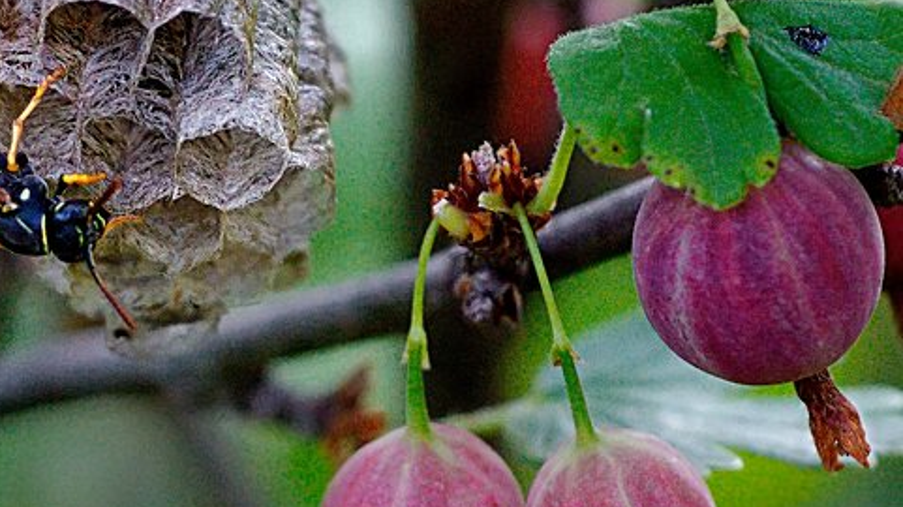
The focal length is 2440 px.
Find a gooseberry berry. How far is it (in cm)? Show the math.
Position in the image: (763, 271)
Edge pixels: (641, 301), (883, 243)
Span in the image = √((883 - 641)² + (301 - 243)²) = 249 px
True span ≈ 1.4 cm
Depth = focal length × true span / span in the image = 2440 × 1.4 / 249 = 13.7 cm
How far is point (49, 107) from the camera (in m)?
0.160
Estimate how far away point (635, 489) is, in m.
0.145
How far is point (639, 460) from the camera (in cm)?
14.7
